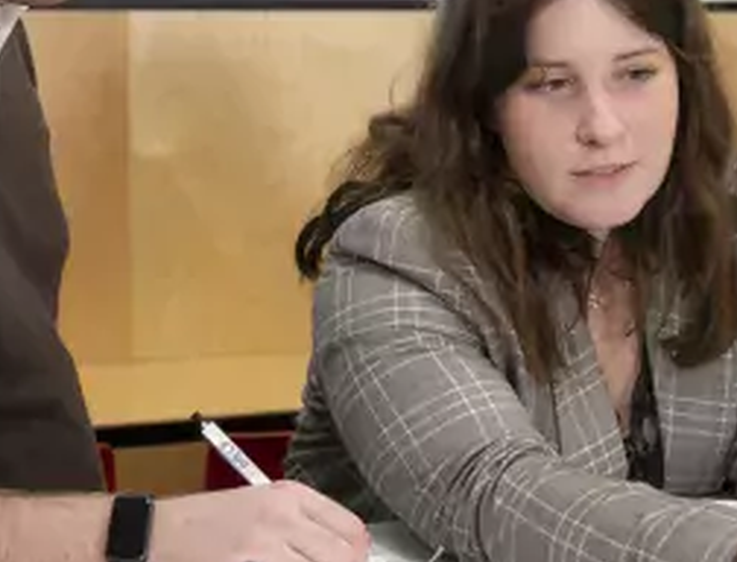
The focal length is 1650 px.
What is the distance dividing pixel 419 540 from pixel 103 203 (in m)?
1.75

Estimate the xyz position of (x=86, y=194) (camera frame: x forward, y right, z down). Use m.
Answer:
(3.01, -0.51, -0.16)

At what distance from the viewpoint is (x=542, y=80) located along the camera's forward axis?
4.89ft

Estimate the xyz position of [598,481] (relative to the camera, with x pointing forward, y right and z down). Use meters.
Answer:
(1.25, 0.17, 0.15)

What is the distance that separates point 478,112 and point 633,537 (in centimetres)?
51

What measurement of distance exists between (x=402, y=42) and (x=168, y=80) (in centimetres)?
46

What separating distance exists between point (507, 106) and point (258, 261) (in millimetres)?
1646

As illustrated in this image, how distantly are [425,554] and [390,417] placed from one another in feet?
0.37

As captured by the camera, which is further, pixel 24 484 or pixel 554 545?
pixel 24 484

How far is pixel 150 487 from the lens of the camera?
2795 millimetres

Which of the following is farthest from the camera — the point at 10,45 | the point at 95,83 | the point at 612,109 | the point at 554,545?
the point at 95,83

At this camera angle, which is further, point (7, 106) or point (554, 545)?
point (7, 106)

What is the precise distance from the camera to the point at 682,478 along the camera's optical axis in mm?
1510

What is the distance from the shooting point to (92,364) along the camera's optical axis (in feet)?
9.92

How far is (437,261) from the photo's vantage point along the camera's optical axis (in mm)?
1436

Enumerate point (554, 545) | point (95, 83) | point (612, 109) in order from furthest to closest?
point (95, 83)
point (612, 109)
point (554, 545)

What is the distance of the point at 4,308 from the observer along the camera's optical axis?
151cm

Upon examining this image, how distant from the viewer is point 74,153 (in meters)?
2.98

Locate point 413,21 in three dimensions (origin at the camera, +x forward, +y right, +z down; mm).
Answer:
(3152, 87, -496)

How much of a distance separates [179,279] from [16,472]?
1.54 m

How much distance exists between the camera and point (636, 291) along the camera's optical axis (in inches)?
60.7

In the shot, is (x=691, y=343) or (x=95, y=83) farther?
(x=95, y=83)

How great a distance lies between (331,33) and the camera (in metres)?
3.10
